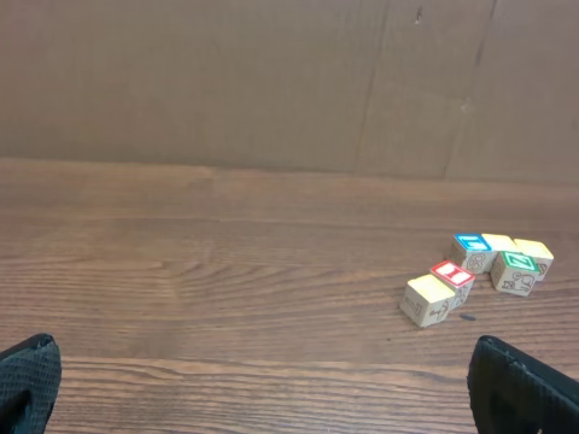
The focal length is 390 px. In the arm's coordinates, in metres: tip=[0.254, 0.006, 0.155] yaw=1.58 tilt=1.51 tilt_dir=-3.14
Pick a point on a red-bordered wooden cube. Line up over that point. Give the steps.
Red-bordered wooden cube: pixel (452, 275)
Spot straight below the gripper: below the image
Error right in the image ≈ 0.186 m
Error up in the image ≈ 0.215 m
Image right, in the arm's axes = (cos(yaw), sin(yaw)) = (cos(1.58), sin(1.58)) = (-0.009, 1.000)
Image up, in the arm's axes = (-sin(yaw), cos(yaw)) = (-1.000, -0.009)
Move = error right × image right + error up × image up = 0.186 × (-0.009, 1.000) + 0.215 × (-1.000, -0.009) = (-0.217, 0.184) m
Target = tip + move = (0.254, 0.006) + (-0.217, 0.184) = (0.037, 0.190) m
Distance to move = √((-0.217)² + 0.184²) = 0.285 m
Lined up before the move (within 0.02 m)? 0.285 ≥ 0.02, so no
